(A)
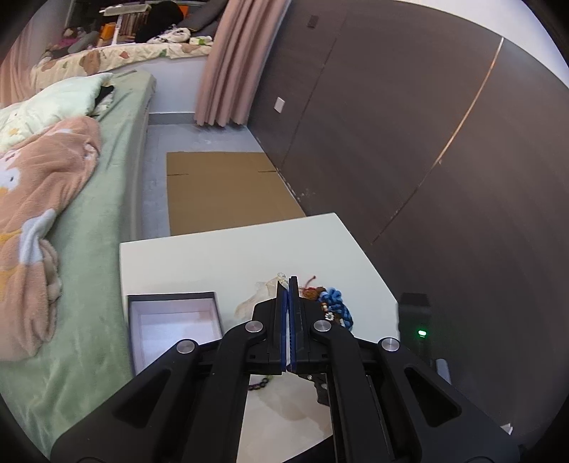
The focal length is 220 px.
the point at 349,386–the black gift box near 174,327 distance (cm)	25.5
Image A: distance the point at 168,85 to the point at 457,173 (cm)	176.7
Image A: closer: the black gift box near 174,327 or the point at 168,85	black gift box near 174,327
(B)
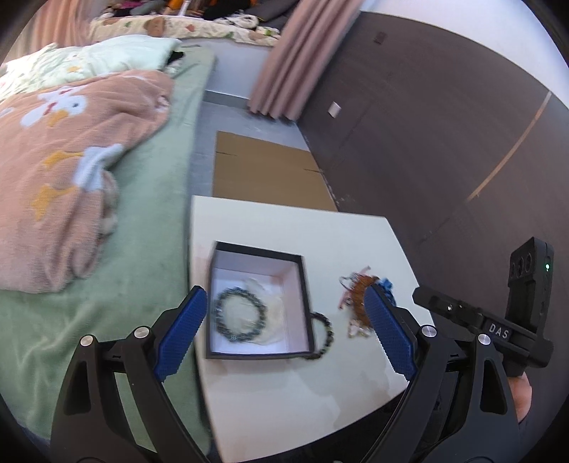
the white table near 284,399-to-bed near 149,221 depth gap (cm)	6.7
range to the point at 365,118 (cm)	104.5
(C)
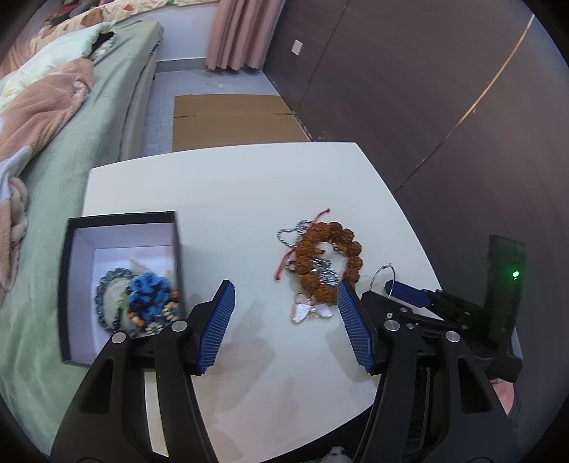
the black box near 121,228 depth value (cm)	14.6
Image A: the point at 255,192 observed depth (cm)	118.7
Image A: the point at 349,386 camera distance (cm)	4.8
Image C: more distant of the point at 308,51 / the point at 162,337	point at 308,51
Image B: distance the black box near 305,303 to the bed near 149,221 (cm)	23.3
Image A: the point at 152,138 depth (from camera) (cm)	123.6
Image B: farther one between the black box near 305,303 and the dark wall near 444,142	dark wall
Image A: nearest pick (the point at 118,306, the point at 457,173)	point at 118,306
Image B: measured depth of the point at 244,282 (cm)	26.8
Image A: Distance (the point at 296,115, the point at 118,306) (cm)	122.9
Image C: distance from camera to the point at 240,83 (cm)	125.3
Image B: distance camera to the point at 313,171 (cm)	138.6
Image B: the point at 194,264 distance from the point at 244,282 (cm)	6.7
